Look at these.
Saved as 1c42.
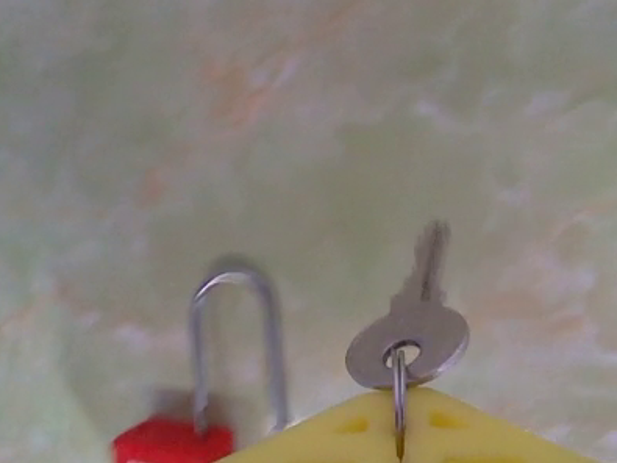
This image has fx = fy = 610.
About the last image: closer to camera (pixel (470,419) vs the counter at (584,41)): pixel (470,419)
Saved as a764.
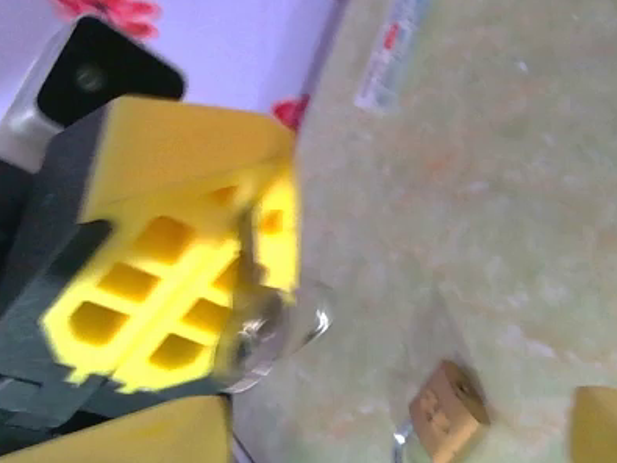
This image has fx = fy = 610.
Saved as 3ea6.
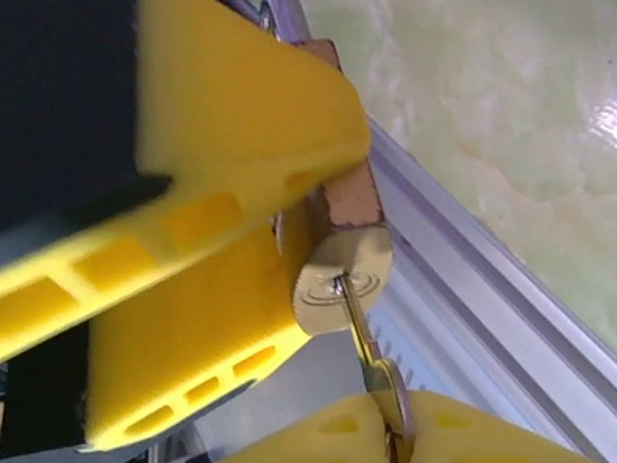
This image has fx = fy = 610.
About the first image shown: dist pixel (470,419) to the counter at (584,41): 4.6 inches
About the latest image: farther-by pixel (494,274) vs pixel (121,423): 5.4 inches
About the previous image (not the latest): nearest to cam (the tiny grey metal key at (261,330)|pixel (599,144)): the tiny grey metal key at (261,330)
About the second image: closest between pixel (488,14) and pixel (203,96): pixel (488,14)
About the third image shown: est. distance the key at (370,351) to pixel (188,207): 1.4 inches
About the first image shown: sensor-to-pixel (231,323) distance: 8.8 inches
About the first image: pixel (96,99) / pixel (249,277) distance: 3.6 inches
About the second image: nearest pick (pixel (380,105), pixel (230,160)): pixel (230,160)
